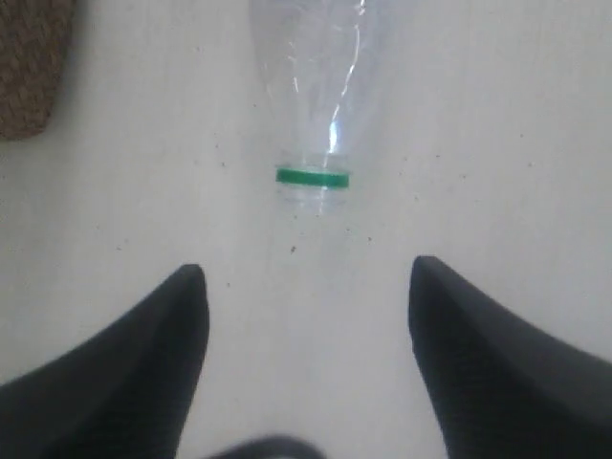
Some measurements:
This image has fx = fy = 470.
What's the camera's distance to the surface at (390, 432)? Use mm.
About 228 mm
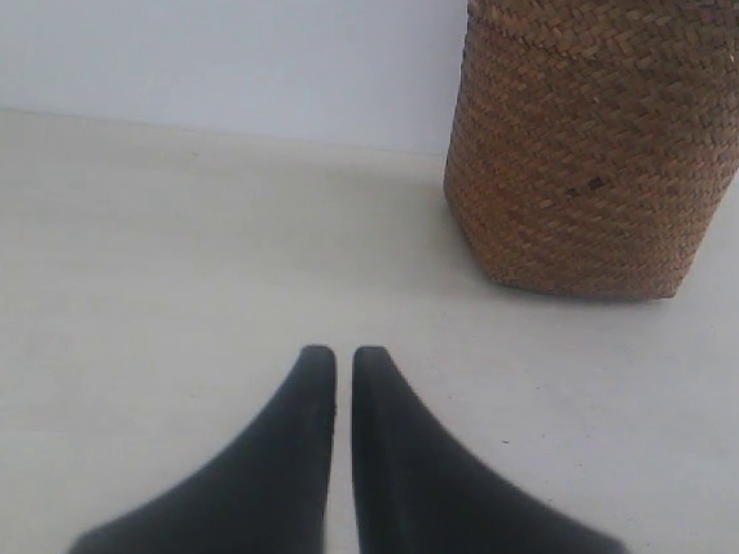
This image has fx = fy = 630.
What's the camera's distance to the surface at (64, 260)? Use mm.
About 465 mm
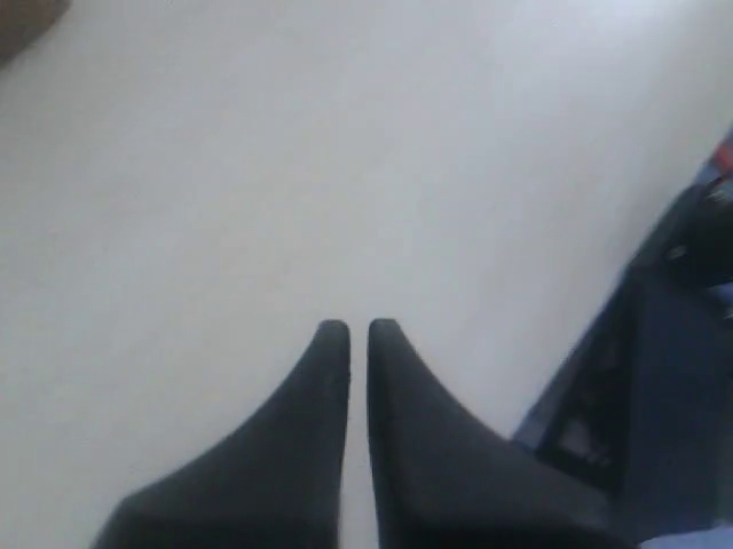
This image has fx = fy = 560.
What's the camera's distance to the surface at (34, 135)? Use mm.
About 387 mm
